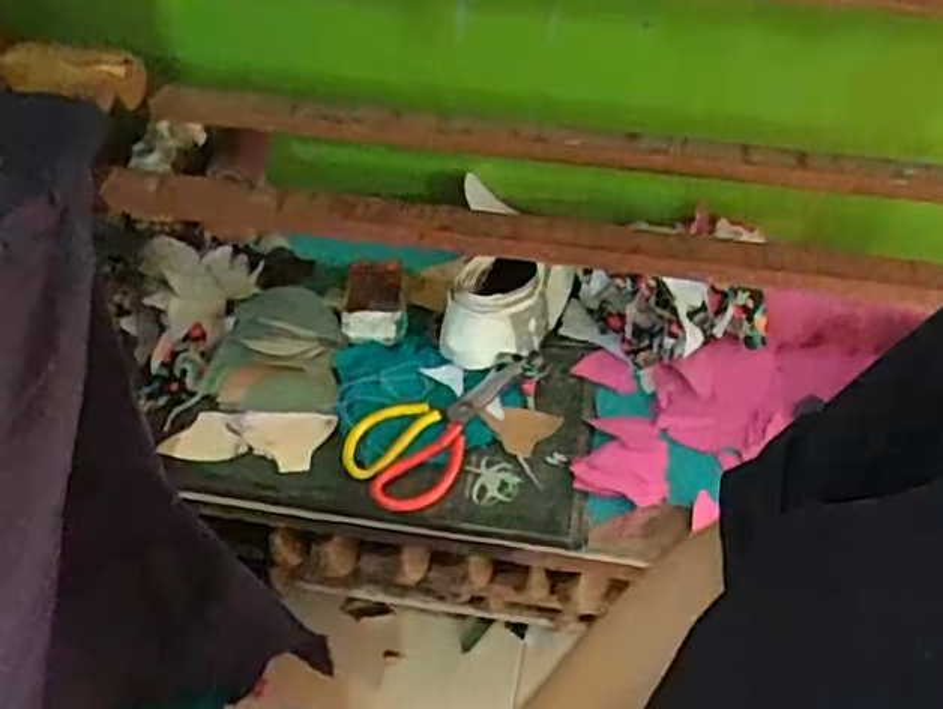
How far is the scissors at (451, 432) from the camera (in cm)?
88.0
